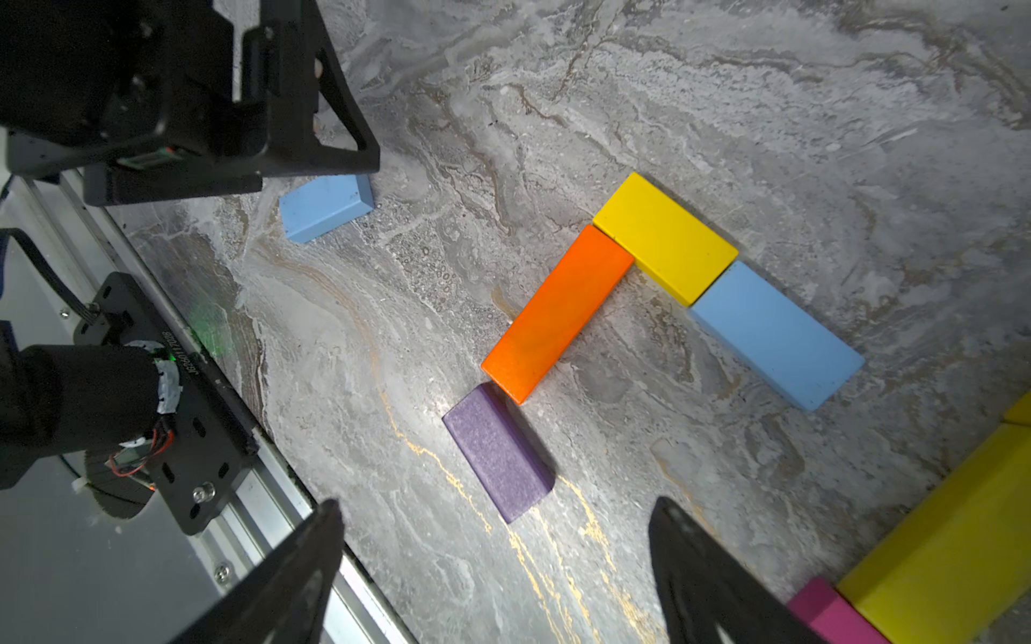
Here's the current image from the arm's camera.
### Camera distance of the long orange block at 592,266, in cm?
18.1 centimeters

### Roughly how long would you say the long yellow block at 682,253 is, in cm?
6.0 centimeters

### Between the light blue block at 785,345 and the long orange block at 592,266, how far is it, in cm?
8.7 centimeters

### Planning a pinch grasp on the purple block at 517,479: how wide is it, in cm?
3.1 centimeters

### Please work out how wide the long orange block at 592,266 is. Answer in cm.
2.9 centimeters

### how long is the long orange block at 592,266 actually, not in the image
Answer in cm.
8.9 centimeters

